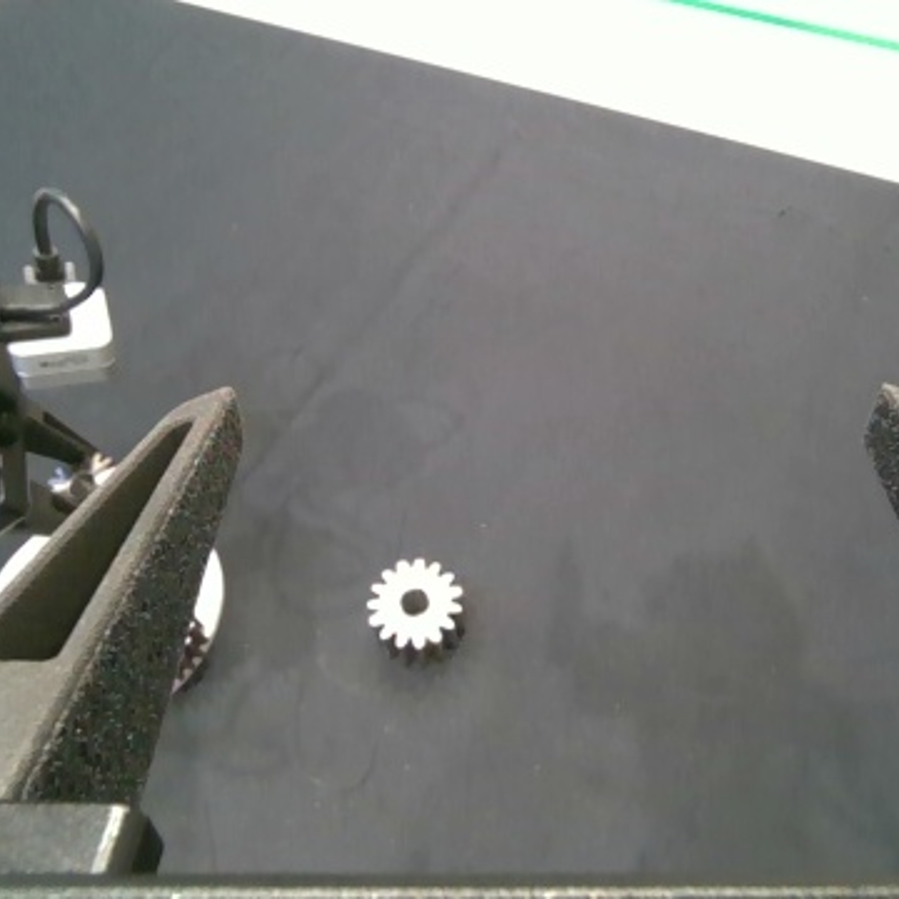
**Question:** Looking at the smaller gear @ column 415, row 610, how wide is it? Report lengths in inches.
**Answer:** about 1.9 in

